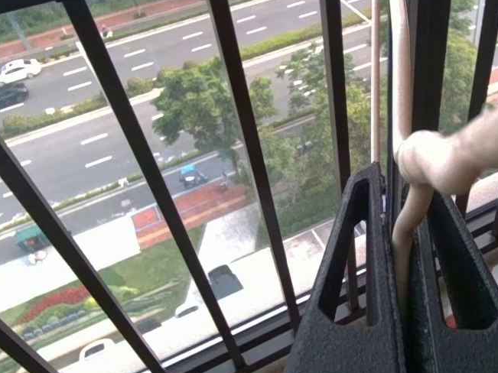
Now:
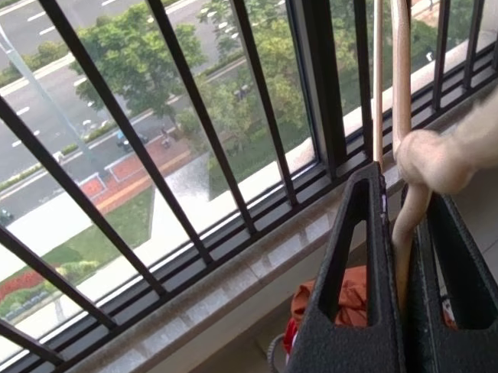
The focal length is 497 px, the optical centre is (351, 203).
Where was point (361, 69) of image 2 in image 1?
hidden
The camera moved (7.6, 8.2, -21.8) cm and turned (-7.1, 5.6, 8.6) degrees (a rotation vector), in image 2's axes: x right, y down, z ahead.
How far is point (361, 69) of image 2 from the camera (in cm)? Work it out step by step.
Same point in image 1: hidden, so can't triangulate
Depth by eye ≈ 105.5 cm
